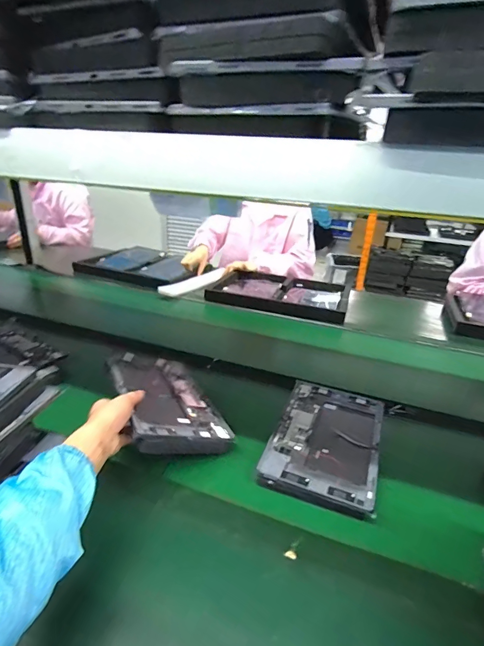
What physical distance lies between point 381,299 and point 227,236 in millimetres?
1628

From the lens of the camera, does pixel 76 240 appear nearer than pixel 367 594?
No

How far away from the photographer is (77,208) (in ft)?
7.70

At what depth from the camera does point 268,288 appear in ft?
4.53

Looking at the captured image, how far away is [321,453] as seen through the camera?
1.889 feet

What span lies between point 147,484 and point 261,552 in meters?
0.17

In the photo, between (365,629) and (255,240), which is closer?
(365,629)

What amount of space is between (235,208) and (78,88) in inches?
28.11

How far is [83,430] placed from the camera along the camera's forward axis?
1.474 feet

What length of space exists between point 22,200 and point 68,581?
1496 mm

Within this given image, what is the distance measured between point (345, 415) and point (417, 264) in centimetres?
235.8

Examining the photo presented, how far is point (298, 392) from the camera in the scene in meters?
0.71

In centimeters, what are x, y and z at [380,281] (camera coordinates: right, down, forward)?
(103.7, -31.4, 278.0)

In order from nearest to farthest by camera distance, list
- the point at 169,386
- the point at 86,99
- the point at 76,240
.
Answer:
the point at 86,99 → the point at 169,386 → the point at 76,240

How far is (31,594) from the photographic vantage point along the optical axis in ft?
1.00

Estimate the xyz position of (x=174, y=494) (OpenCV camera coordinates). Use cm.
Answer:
(-9.1, 23.1, 50.1)

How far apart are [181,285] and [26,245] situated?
2.985 feet

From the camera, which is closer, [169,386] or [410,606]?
[410,606]

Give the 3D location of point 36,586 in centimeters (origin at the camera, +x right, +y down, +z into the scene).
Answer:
(-17.2, 22.1, 31.1)

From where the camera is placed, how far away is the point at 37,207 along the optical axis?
7.615 feet

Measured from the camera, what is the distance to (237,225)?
5.179ft

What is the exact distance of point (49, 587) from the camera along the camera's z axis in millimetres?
320

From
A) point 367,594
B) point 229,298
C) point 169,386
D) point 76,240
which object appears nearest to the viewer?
point 367,594
